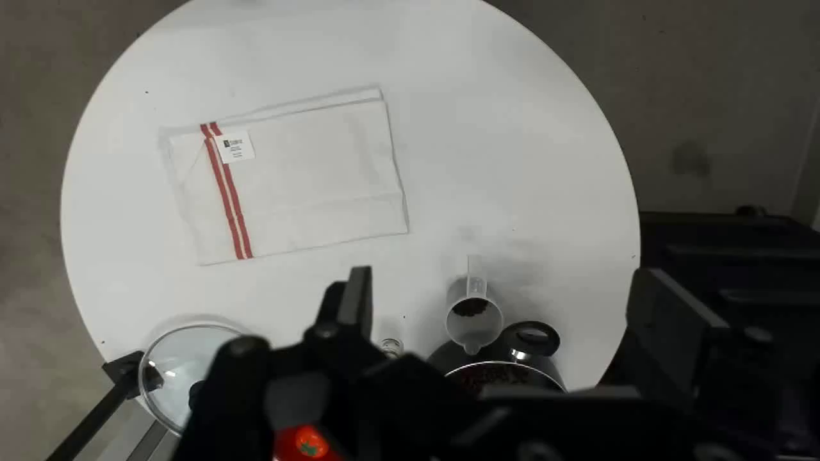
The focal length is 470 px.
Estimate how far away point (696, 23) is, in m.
1.314
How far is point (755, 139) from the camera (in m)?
1.420
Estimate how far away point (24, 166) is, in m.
1.494
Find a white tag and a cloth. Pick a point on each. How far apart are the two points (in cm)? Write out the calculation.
White tag: pixel (234, 145), depth ≈ 67.2 cm
Cloth: pixel (309, 196), depth ≈ 69.8 cm
Offset across the image ≈ 12.3 cm
Depth offset = 69.8 - 67.2 = 2.6 cm
Total distance = √(offset across the image² + depth offset²) = √(12.3² + 2.6²) = 12.6 cm
